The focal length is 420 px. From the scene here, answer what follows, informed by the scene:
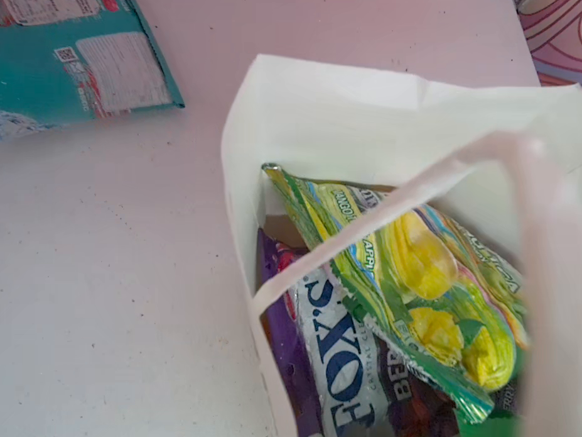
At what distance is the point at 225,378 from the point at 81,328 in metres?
0.111

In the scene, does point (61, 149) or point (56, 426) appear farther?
point (61, 149)

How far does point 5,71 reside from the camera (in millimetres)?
319

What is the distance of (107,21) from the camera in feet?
1.208

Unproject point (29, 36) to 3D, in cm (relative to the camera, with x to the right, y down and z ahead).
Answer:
(-18.4, -12.3, 33.8)

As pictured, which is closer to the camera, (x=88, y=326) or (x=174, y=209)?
(x=88, y=326)

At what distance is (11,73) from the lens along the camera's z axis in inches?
12.60

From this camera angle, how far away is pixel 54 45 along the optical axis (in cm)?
34.4

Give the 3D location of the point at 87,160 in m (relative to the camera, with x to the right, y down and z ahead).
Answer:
(-0.157, -0.044, 0.365)

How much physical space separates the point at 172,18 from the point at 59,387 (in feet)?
1.007

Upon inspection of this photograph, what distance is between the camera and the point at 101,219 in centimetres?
35.7

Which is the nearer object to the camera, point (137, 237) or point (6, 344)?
point (6, 344)

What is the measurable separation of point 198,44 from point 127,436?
1.047 feet

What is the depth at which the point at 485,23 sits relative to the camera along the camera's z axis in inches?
23.46

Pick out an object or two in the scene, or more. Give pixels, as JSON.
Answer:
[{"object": "yellow-green packet", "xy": [433, 287]}]

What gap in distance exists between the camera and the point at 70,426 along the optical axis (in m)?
0.319

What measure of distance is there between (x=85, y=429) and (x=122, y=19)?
0.972ft

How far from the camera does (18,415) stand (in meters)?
0.313
